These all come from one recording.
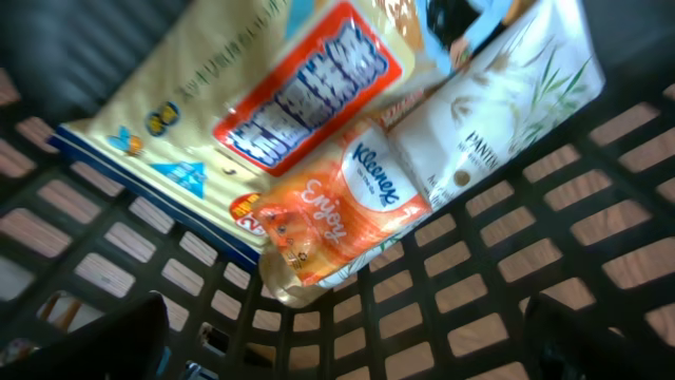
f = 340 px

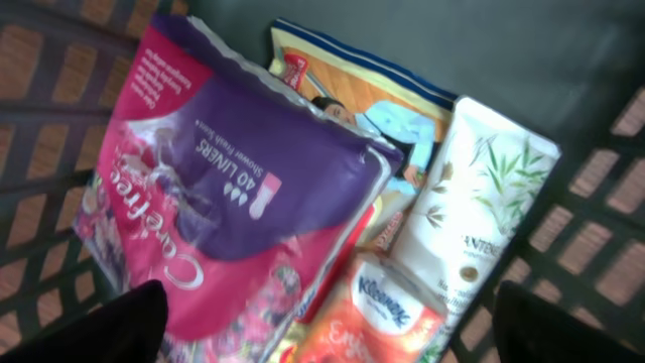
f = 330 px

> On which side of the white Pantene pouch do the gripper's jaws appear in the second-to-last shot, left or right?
left
